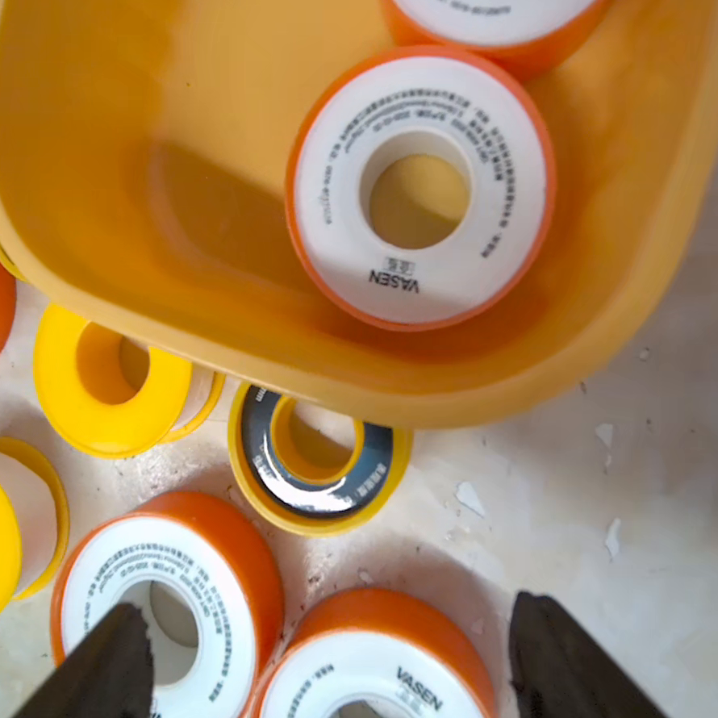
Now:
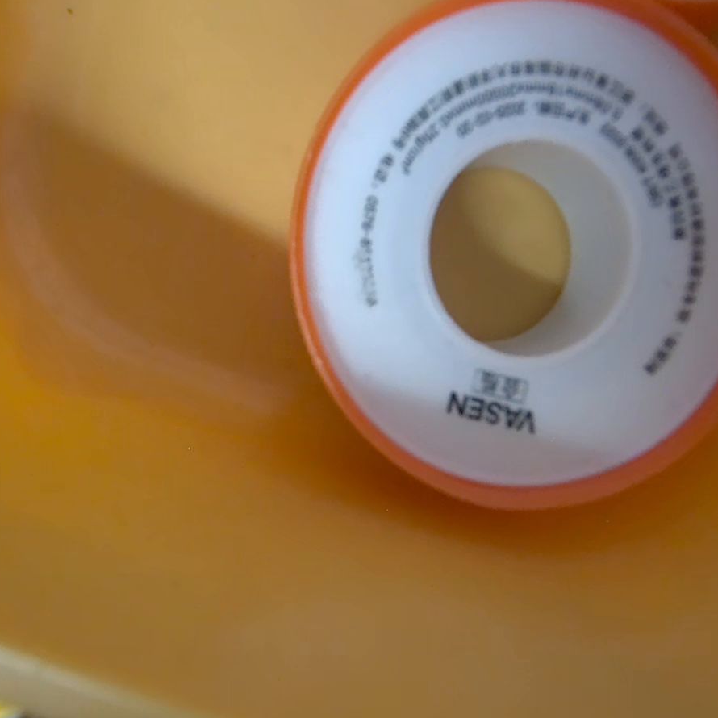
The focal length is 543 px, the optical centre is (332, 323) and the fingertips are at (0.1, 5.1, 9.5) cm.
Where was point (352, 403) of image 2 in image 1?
[319, 278]
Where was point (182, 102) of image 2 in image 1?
[243, 131]
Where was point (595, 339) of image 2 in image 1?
[452, 238]
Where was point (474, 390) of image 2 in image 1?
[384, 268]
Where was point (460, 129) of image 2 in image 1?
[375, 128]
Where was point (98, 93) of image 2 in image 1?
[200, 126]
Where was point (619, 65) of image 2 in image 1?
[460, 88]
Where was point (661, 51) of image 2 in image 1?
[482, 78]
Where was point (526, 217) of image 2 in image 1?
[443, 188]
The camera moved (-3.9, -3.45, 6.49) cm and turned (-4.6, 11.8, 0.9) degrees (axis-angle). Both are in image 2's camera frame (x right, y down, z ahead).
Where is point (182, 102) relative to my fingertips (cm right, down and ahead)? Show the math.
Same point in image 1: (243, 131)
Lens distortion: small
With the camera's turn undone = (243, 131) rotated by (4.6, -11.8, -0.9) degrees = (113, 69)
Parallax in x = 113 - 182 = -69 px
Pixels from centre = 113 - 332 = -219 px
Depth = (focal length · move right - pixels from centre · move ahead) / parallax = (543 · (-3.9) - (-219) · 6.49) / (-69) = (-2117.7 - (-1421.31)) / (-69) = -696.39 / (-69) = 10.1 cm
Right of the camera ≈ -2.8 cm
Down from the camera ≈ -3.8 cm
Offset = (right, down, depth) - fingertips = (-2.8, -3.8, 10.1) - (0.1, 5.1, 9.5) = (-2.9, -8.9, 0.6) cm
Between the fingers? no
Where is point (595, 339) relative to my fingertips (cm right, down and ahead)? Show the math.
Same point in image 1: (452, 238)
Lens distortion: small
With the camera's turn undone = (452, 238) rotated by (4.6, -11.8, -0.9) degrees = (338, 194)
Parallax in x = 338 - 595 = -257 px
Pixels from centre = 338 - 332 = 6 px
Depth = (focal length · move right - pixels from centre · move ahead) / parallax = (543 · (-3.9) - 6 · 6.49) / (-257) = (-2117.7 - 38.94) / (-257) = -2156.64 / (-257) = 8.4 cm
Right of the camera = (x - centre x) · depth / focal length = (595 - 332) · 8.4 / 543 = 4.1 cm
Down from the camera = (y - centre y) · depth / focal length = (339 - 323) · 8.4 / 543 = 0.2 cm
Offset = (right, down, depth) - fingertips = (4.1, 0.2, 8.4) - (0.1, 5.1, 9.5) = (4.0, -4.9, -1.1) cm
Between the fingers? no
